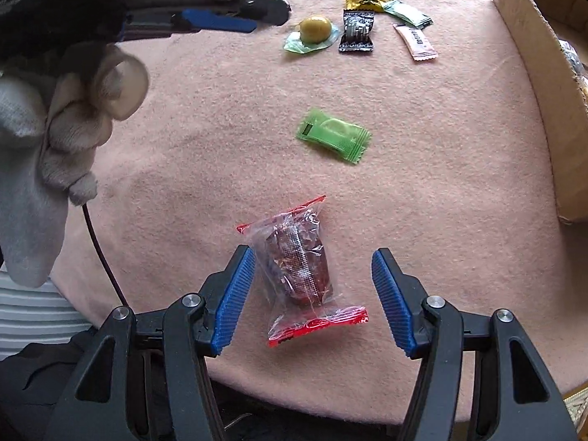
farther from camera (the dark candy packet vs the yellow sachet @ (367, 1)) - The yellow sachet
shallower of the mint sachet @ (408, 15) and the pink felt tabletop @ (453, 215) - The pink felt tabletop
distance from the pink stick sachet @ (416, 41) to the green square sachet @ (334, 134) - 11.6 centimetres
